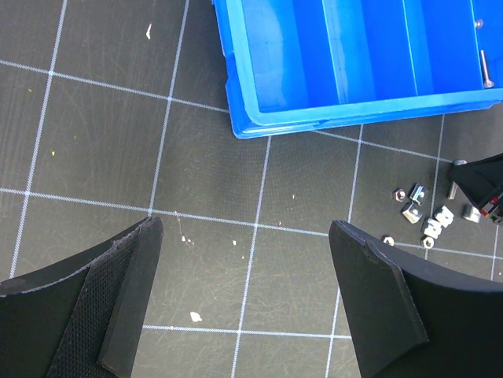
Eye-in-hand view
Question: Which direction, right or left, gets the bright blue rectangular plastic tray at pixel 313,64 over to the slender silver screw at pixel 451,196?
Answer: Right.

Question: quick one: in the image, would the bright blue rectangular plastic tray at pixel 313,64 go down or up to get to the slender silver screw at pixel 451,196?
Answer: Down.

